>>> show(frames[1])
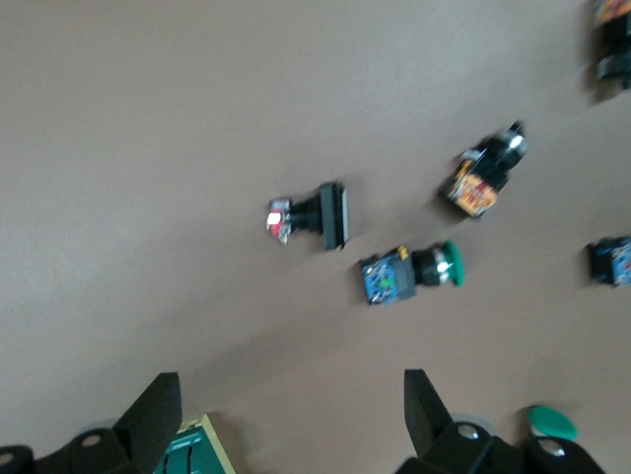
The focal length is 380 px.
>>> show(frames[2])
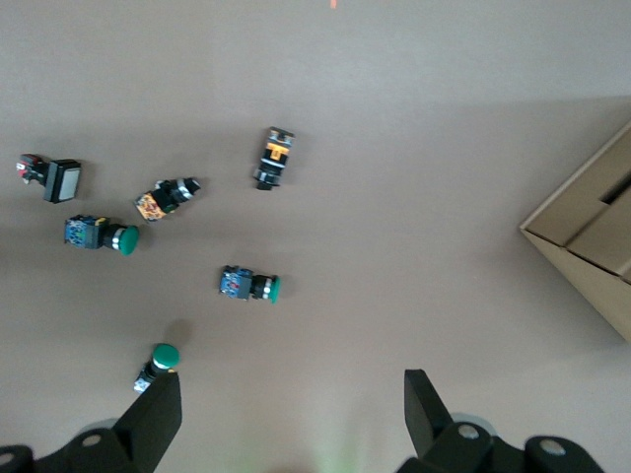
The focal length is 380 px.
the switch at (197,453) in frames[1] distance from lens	314 millimetres.
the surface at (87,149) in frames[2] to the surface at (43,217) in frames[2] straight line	110 millimetres.
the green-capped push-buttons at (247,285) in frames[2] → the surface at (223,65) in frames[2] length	274 millimetres.
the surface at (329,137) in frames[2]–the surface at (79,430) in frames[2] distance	593 millimetres.
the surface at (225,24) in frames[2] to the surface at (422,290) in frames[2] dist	432 millimetres.
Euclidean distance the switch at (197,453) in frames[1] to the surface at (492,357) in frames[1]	268 millimetres.
